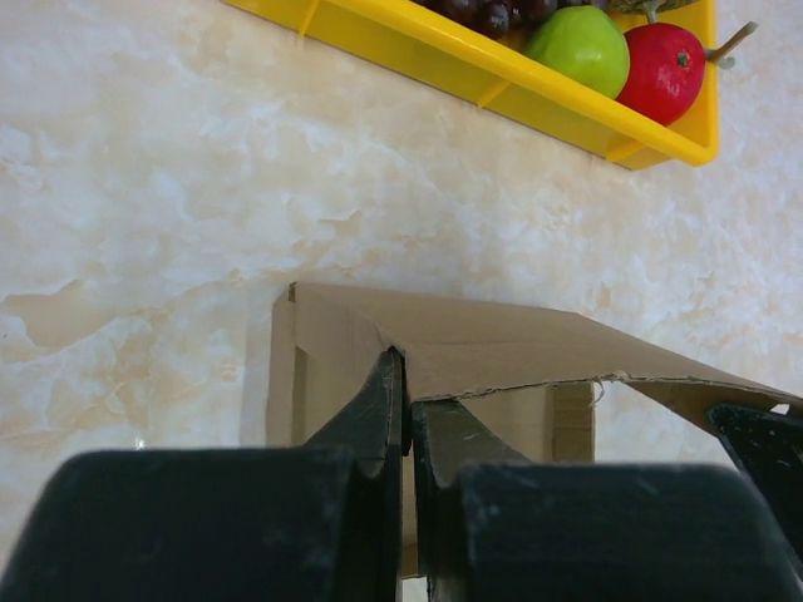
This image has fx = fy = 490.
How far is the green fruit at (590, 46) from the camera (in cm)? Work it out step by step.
Real size ≈ 6.4 cm
Edges: (545, 23), (629, 66)
Size in the image = √((629 - 545)² + (66 - 23)²) = 94 px
Distance from the camera = focal length × real size / size in the image = 490 × 6.4 / 94 = 33.4 cm
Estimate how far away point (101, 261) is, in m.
0.229
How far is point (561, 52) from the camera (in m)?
0.311
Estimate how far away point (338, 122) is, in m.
0.295
